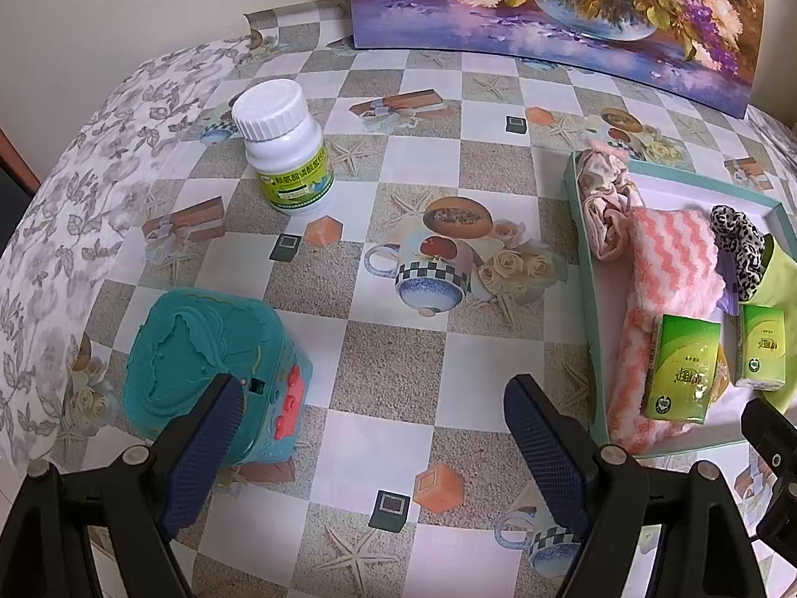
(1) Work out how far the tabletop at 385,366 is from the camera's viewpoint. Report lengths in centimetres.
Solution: The tabletop at 385,366 sits about 23.4 cm away.
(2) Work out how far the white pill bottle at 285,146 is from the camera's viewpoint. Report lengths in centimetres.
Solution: The white pill bottle at 285,146 sits about 23.5 cm away.
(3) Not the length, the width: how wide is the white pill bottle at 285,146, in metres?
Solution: 0.056 m wide.
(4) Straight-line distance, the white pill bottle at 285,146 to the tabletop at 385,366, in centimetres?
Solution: About 15.9 cm, straight-line.
